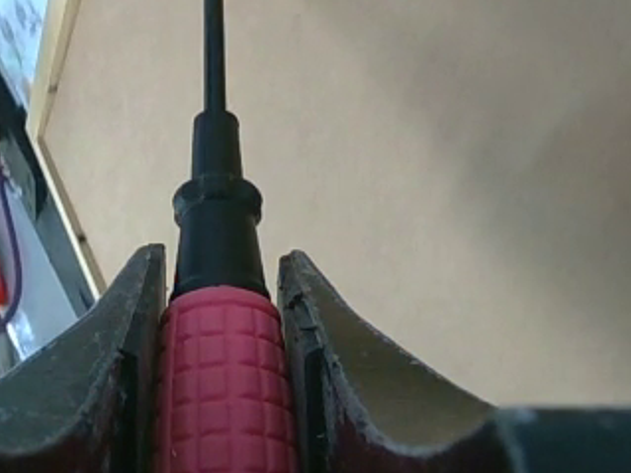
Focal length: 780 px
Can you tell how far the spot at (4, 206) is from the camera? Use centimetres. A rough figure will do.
63 centimetres
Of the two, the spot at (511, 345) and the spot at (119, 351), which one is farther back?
the spot at (511, 345)
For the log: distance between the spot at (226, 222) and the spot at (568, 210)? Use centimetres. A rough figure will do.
6 centimetres
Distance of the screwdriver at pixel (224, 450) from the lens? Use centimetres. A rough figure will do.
10 centimetres
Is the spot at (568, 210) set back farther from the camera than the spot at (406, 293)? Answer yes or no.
no
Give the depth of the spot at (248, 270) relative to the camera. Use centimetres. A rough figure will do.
13 centimetres
